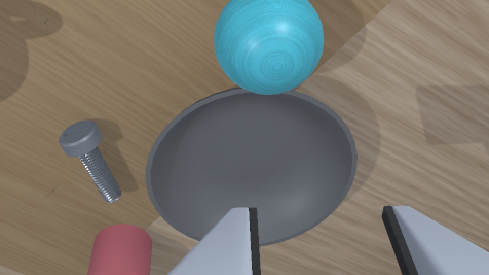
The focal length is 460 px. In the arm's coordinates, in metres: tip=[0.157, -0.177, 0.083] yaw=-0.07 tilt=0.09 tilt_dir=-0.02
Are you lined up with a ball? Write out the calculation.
Ball: pixel (268, 39)
Where the gripper would land: (274, 75)
Gap right in the picture ≈ -0.003 m
Gap up in the picture ≈ 0.017 m
Picture right, in the arm's axes = (cos(yaw), sin(yaw)) = (cos(-0.07), sin(-0.07)) = (0.998, -0.070)
Picture up, in the arm's axes = (-sin(yaw), cos(yaw)) = (0.070, 0.998)
Move = gap right × picture right + gap up × picture up = -0.003 × (0.998, -0.070) + 0.017 × (0.070, 0.998) = (-0.002, 0.017) m
Target = tip + move = (0.157, -0.177) + (-0.002, 0.017) = (0.155, -0.160) m
Length of the move = √((-0.002)² + 0.017²) = 0.017 m
Lined up (within 0.02 m)? 0.017 < 0.02, so yes
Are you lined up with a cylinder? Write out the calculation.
Cylinder: pixel (119, 267)
Where the gripper would land: (274, 75)
Gap right in the picture ≈ -0.093 m
Gap up in the picture ≈ -0.147 m
Picture right, in the arm's axes = (cos(yaw), sin(yaw)) = (cos(-0.07), sin(-0.07)) = (0.998, -0.070)
Picture up, in the arm's axes = (-sin(yaw), cos(yaw)) = (0.070, 0.998)
Move = gap right × picture right + gap up × picture up = -0.093 × (0.998, -0.070) + (-0.147) × (0.070, 0.998) = (-0.103, -0.140) m
Target = tip + move = (0.157, -0.177) + (-0.103, -0.140) = (0.054, -0.317) m
Length of the move = √((-0.103)² + (-0.140)²) = 0.174 m
Lined up (within 0.02 m)? 0.174 ≥ 0.02, so no
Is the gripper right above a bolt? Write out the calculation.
Bolt: pixel (85, 147)
Where the gripper would land: (274, 75)
Gap right in the picture ≈ -0.100 m
Gap up in the picture ≈ -0.059 m
Picture right, in the arm's axes = (cos(yaw), sin(yaw)) = (cos(-0.07), sin(-0.07)) = (0.998, -0.070)
Picture up, in the arm's axes = (-sin(yaw), cos(yaw)) = (0.070, 0.998)
Move = gap right × picture right + gap up × picture up = -0.100 × (0.998, -0.070) + (-0.059) × (0.070, 0.998) = (-0.104, -0.052) m
Target = tip + move = (0.157, -0.177) + (-0.104, -0.052) = (0.053, -0.229) m
Length of the move = √((-0.104)² + (-0.052)²) = 0.116 m
Lined up (within 0.02 m)? 0.116 ≥ 0.02, so no
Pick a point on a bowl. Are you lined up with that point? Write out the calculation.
Bowl: pixel (252, 163)
Where the gripper would land: (274, 75)
Gap right in the picture ≈ -0.004 m
Gap up in the picture ≈ -0.096 m
Picture right, in the arm's axes = (cos(yaw), sin(yaw)) = (cos(-0.07), sin(-0.07)) = (0.998, -0.070)
Picture up, in the arm's axes = (-sin(yaw), cos(yaw)) = (0.070, 0.998)
Move = gap right × picture right + gap up × picture up = -0.004 × (0.998, -0.070) + (-0.096) × (0.070, 0.998) = (-0.011, -0.096) m
Target = tip + move = (0.157, -0.177) + (-0.011, -0.096) = (0.146, -0.273) m
Length of the move = √((-0.011)² + (-0.096)²) = 0.097 m
Lined up (within 0.02 m)? 0.097 ≥ 0.02, so no
